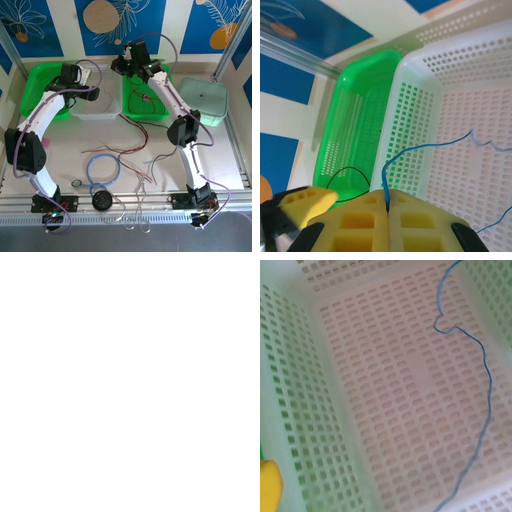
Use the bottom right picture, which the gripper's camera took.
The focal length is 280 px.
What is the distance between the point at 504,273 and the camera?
259mm

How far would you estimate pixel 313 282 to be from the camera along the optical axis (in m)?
0.33

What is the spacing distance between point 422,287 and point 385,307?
53 mm

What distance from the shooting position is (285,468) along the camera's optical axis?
202 millimetres

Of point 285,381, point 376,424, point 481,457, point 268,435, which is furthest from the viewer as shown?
point 376,424

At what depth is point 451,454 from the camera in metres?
0.28

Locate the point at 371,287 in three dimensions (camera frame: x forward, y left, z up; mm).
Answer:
(343, 17, 124)

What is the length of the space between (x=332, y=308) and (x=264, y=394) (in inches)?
6.38

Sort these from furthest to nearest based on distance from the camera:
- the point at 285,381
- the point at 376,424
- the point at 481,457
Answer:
1. the point at 376,424
2. the point at 481,457
3. the point at 285,381

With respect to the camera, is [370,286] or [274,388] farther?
[370,286]

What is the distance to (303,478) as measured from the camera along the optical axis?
211mm

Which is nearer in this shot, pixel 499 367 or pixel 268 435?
pixel 268 435

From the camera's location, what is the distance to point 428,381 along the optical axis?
30.1cm

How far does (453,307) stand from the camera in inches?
12.53

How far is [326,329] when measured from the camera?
335 mm

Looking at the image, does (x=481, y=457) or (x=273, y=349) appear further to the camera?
(x=481, y=457)

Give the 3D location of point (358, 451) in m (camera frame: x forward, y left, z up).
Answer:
(0.292, 0.027, -0.067)

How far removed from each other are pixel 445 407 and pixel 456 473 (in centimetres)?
6.6

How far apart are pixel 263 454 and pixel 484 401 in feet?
0.69

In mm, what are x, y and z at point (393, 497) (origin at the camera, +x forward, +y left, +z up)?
(278, -8, -110)

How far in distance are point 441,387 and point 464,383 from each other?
26mm

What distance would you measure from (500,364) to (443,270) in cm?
13.8

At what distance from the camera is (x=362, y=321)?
33.2 centimetres
